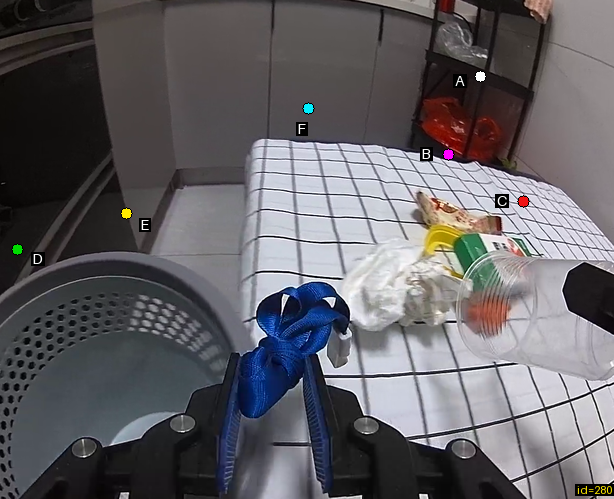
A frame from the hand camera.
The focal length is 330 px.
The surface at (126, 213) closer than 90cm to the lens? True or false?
true
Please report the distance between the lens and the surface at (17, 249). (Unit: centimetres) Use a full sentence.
Relative to the camera, the surface at (17, 249) sits at a depth of 29.0cm.
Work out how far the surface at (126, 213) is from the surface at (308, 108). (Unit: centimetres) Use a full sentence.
The actual distance between the surface at (126, 213) and the surface at (308, 108) is close to 70.9cm.
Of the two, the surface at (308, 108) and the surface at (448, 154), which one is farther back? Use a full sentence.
Of the surface at (308, 108) and the surface at (448, 154), the more remote from the camera is the surface at (308, 108).
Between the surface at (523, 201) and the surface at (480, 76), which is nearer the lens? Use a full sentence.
Between the surface at (480, 76) and the surface at (523, 201), the lens is nearest to the surface at (523, 201).
